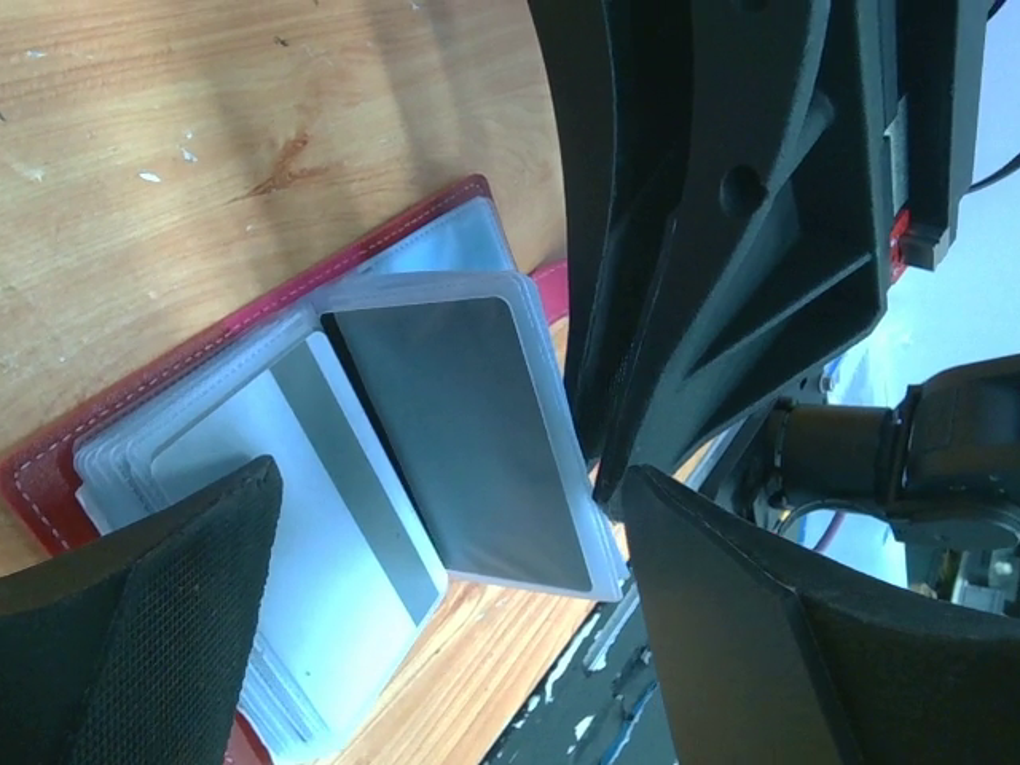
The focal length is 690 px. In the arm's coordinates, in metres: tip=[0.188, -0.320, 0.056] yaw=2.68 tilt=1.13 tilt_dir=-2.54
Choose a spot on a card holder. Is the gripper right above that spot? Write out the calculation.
Card holder: pixel (37, 475)
Spot straight below the gripper: (354, 465)
Error right in the picture ≈ -0.068 m
Error up in the picture ≈ -0.001 m
Picture right, in the arm's axes = (cos(yaw), sin(yaw)) = (cos(2.68), sin(2.68)) = (-0.895, 0.445)
Picture up, in the arm's axes = (-sin(yaw), cos(yaw)) = (-0.445, -0.895)
Move = error right × picture right + error up × picture up = -0.068 × (-0.895, 0.445) + (-0.001) × (-0.445, -0.895) = (0.061, -0.029) m
New position = tip + move = (0.188, -0.320) + (0.061, -0.029) = (0.249, -0.349) m
Length of the move = √(0.061² + (-0.029)²) = 0.068 m
Lined up (within 0.02 m)? 0.068 ≥ 0.02, so no
